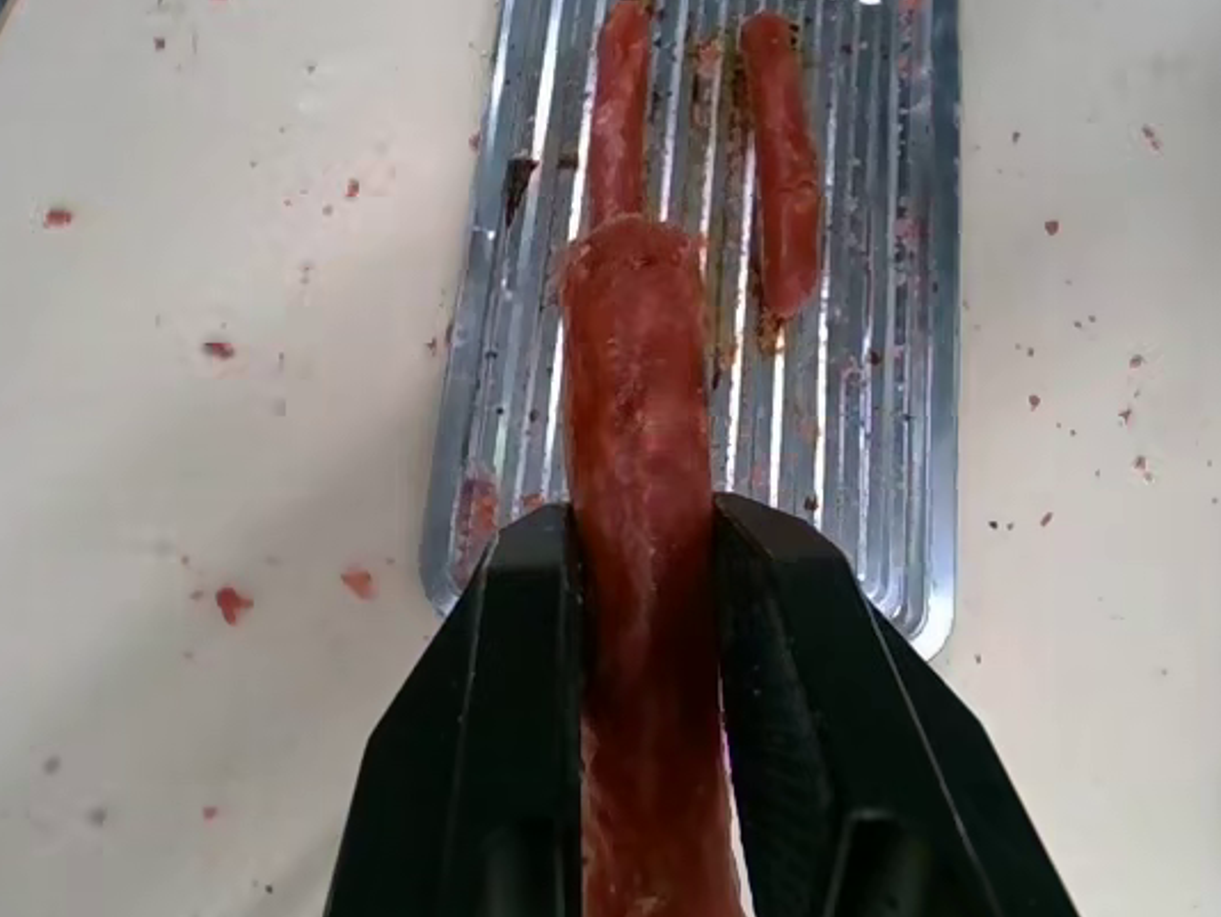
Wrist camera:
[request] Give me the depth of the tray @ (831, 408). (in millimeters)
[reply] 254
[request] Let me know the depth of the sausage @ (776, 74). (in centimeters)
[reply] 25.9
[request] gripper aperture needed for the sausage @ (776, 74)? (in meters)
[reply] 0.016
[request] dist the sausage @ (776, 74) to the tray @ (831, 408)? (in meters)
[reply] 0.097
